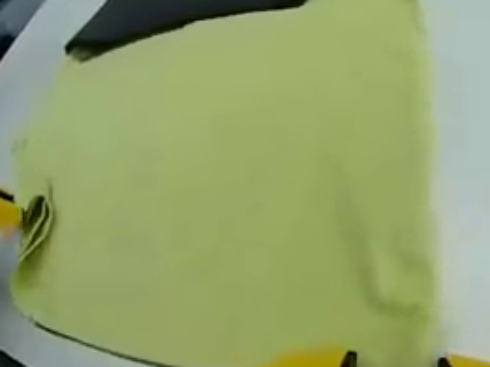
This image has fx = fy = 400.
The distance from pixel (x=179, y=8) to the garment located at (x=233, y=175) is 19 cm.
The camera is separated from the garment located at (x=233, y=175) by 19 cm.
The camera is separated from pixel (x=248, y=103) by 21 cm.
